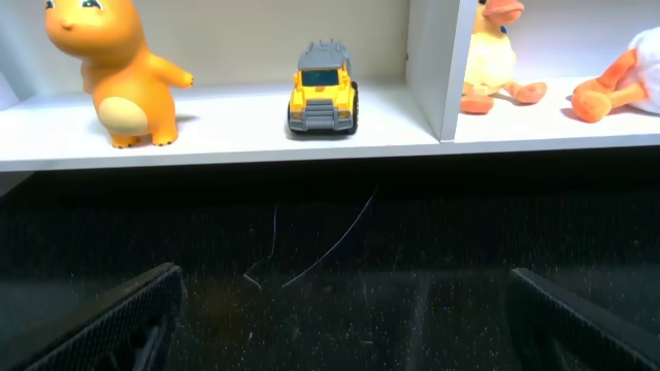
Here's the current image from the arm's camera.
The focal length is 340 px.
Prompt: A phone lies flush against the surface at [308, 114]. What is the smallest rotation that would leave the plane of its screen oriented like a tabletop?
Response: approximately 83°

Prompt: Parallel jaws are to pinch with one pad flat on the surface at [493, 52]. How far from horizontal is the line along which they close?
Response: approximately 33°

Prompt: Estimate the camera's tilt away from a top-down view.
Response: approximately 55°

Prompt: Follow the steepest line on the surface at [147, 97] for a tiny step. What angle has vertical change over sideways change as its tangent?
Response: approximately 72°

